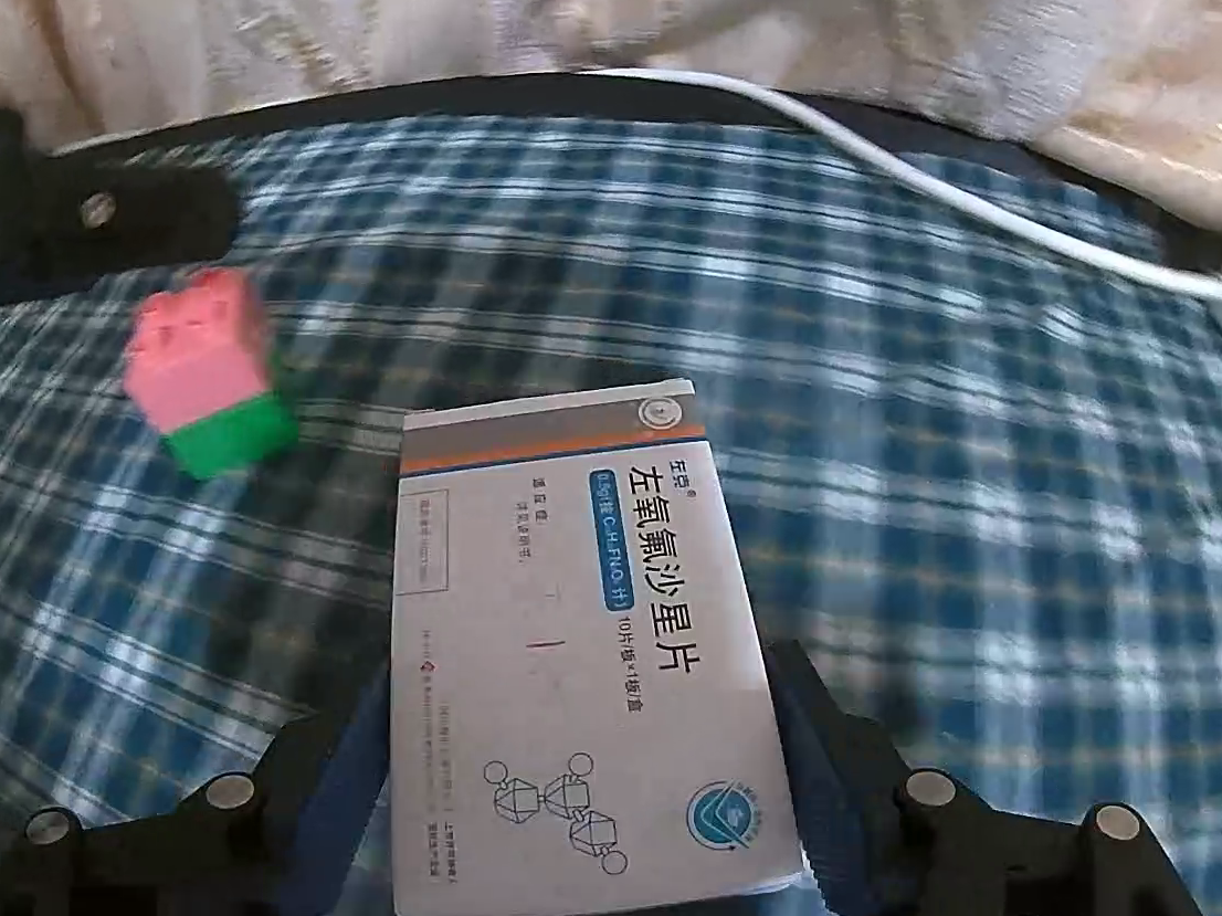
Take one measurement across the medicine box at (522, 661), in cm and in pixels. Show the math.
Actual size ≈ 6.1 cm
Edge pixels: (391, 679), (756, 631)
Size in pixels = √((756 − 391)² + (679 − 631)²) = 368 px
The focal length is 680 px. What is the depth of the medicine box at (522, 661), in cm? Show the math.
Distance = focal length × actual size ÷ size in pixels = 680 × 6.1 ÷ 368 = 11.3 cm
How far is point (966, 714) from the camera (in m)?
0.113
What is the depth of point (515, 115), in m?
0.266
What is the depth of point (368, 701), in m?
0.097
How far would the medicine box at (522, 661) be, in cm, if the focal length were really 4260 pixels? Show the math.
Distance = focal length × actual size ÷ size in pixels = 4260 × 6.1 ÷ 368 = 70.6 cm
